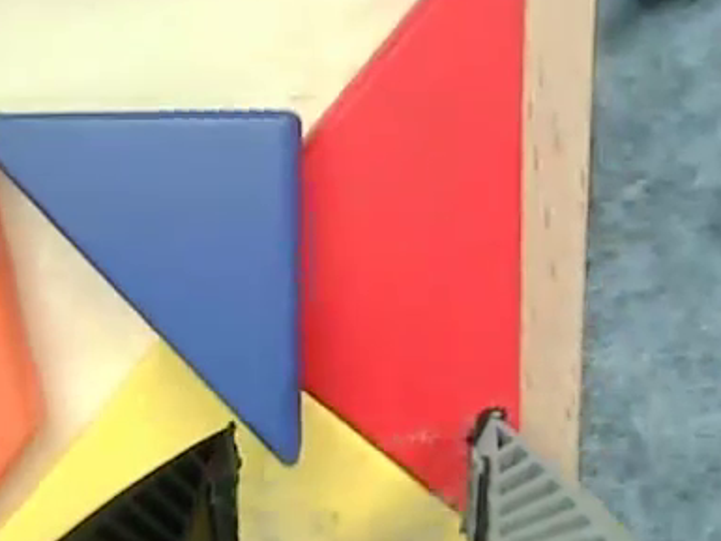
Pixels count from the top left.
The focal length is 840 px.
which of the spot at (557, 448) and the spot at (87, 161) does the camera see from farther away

The spot at (557, 448) is the farther one.

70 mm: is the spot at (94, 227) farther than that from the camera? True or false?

true

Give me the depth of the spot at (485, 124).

Roughly 119 mm.

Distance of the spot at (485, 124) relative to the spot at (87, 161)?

Straight line: 54 mm.

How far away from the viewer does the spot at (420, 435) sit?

Somewhere near 132 mm.

